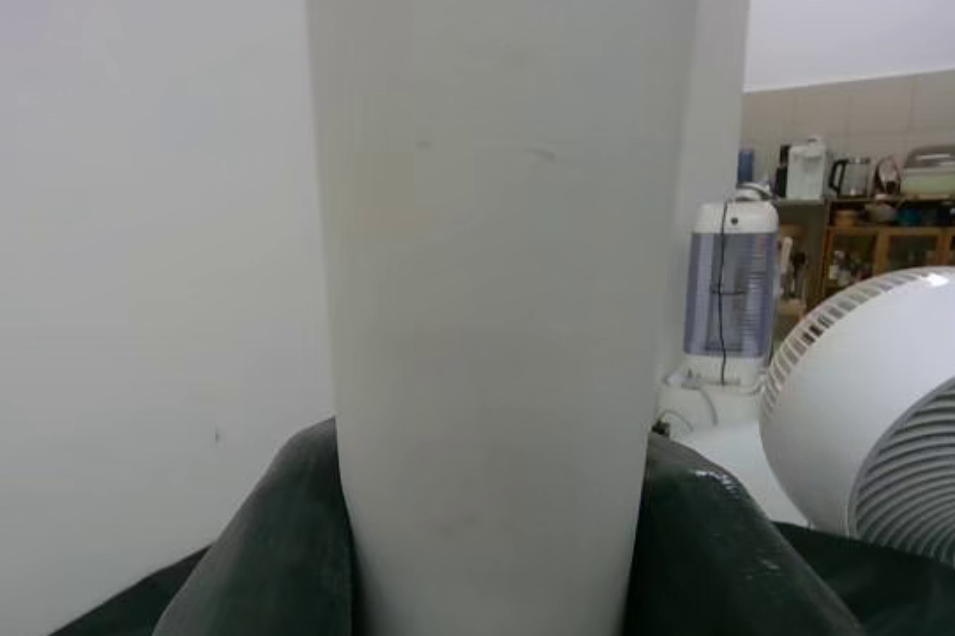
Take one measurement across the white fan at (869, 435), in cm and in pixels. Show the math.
True span ≈ 22.8 cm
Edges: (869, 280), (869, 539)
Span in the image = 539 − 280 = 259 px
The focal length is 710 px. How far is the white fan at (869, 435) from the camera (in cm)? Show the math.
Depth = focal length × true span ÷ span in the image = 710 × 22.8 ÷ 259 = 62.5 cm
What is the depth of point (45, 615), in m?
0.510
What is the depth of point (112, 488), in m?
0.543
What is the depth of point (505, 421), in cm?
6.1
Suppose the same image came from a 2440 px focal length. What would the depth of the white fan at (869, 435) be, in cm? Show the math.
Depth = focal length × true span ÷ span in the image = 2440 × 22.8 ÷ 259 = 214.8 cm
